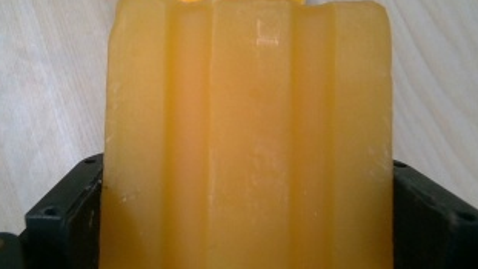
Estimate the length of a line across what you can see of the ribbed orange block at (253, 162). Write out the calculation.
Actual size ≈ 6.6 cm
Endpoints: (105, 162), (392, 162)
Apparent size = 392 - 105 = 287 px
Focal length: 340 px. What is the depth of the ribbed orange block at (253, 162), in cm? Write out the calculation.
Depth = focal length × actual size / apparent size = 340 × 6.6 / 287 = 7.8 cm
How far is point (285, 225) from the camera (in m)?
0.075
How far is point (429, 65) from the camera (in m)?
0.200
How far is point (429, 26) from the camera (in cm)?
20.1
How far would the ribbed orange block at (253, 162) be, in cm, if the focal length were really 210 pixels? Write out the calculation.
Depth = focal length × actual size / apparent size = 210 × 6.6 / 287 = 4.8 cm
